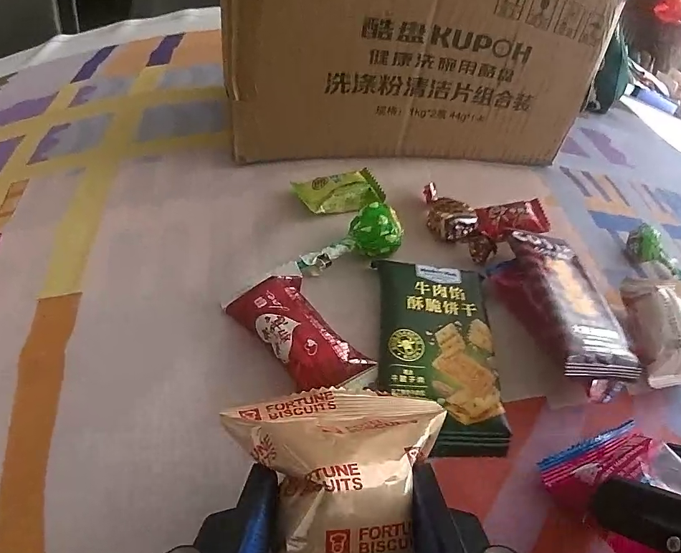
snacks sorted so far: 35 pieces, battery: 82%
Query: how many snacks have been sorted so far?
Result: 35 pieces have been sorted so far.
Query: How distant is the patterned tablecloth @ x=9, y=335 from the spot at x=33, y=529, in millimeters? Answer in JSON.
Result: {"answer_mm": 93}
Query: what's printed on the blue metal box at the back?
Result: it's a brown cardboard box, with chinese text and a brand name
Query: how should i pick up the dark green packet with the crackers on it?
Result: grip it gently so the crackers don't break
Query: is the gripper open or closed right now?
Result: it's closed around a wrapped packet.
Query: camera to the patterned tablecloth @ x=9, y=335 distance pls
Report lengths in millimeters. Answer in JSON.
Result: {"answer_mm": 161}
